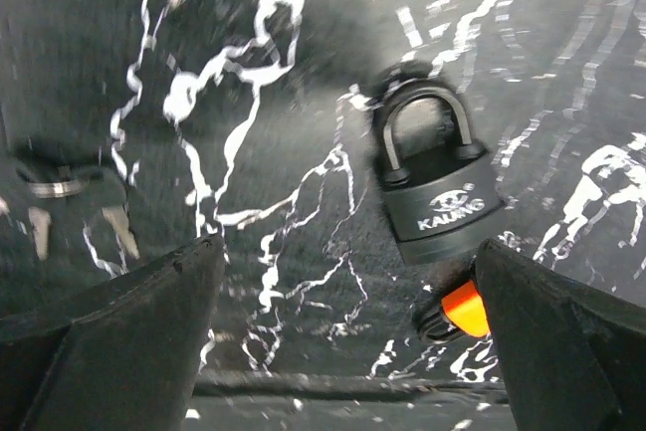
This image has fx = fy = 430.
(1) If the padlock were nudged slightly to the left from the camera's view, would the padlock and the key @ [103, 197] end up closer together or further apart?
Solution: closer together
(2) With only leftward moves allowed in the camera's view, which of the padlock or the key @ [103, 197] should be moved to close the gap between them?
Solution: the padlock
